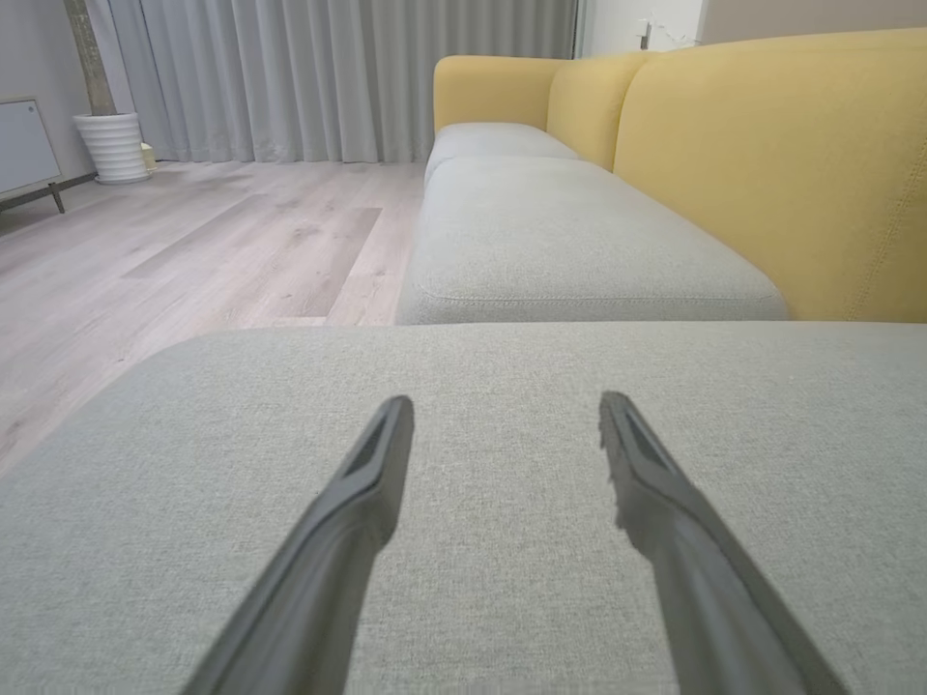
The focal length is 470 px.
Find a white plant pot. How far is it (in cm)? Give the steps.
Position in the image: (110, 132)
Endpoints: (90, 152), (141, 141)
Size in pixels = sqrt((141 - 90)^2 + (152 - 141)^2) = 52 px
Real size: about 27.9 cm
Distance from the camera = focal length * real size / size in pixels = 470 * 27.9 / 52 = 252.2 cm
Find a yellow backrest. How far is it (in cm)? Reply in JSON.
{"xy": [883, 157], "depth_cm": 56.8}
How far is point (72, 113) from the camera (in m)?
2.516
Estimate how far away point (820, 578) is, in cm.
22.6
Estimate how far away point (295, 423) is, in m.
0.320
